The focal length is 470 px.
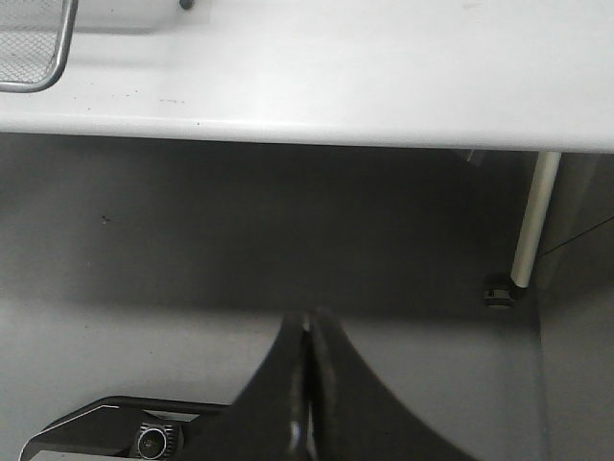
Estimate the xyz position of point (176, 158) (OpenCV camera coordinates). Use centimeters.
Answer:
(-31.9, -15.0, 117.9)

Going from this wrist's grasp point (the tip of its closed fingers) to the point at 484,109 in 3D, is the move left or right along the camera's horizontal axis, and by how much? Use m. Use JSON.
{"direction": "right", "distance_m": 0.140}

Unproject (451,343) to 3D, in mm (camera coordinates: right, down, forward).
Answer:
(319, 268, 1029)

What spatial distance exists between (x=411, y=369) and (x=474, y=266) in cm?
27.3

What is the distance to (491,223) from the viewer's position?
3.637ft

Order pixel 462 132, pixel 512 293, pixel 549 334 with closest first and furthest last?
1. pixel 462 132
2. pixel 549 334
3. pixel 512 293

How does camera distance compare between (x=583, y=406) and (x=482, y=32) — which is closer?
(x=482, y=32)

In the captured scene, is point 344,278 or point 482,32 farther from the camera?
point 344,278

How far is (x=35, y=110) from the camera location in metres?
0.390

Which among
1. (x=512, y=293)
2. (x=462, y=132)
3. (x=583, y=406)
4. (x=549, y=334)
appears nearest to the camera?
(x=462, y=132)

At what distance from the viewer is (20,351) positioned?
104.8cm

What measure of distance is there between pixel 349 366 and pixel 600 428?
2.694ft

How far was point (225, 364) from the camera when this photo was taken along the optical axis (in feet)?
3.382

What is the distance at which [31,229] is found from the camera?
1.139m

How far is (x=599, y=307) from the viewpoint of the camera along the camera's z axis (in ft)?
2.336

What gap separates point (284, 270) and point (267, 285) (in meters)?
0.053

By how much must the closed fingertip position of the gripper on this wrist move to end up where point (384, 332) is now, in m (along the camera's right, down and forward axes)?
(0.173, 0.217, 0.925)

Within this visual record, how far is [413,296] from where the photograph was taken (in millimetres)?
1064

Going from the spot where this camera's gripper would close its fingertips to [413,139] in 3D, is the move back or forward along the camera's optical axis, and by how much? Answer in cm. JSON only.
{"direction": "forward", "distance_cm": 25.9}

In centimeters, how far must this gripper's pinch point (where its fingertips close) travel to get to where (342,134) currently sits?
28.1

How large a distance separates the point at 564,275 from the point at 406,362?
366 mm

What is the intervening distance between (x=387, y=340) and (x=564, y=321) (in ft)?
1.143

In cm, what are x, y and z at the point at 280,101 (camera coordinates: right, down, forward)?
(-1.9, -9.6, 38.5)

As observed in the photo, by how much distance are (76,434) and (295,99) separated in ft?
2.626

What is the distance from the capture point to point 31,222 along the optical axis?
114.4cm

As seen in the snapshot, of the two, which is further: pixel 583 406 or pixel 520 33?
pixel 583 406

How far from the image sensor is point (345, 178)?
115.2 centimetres
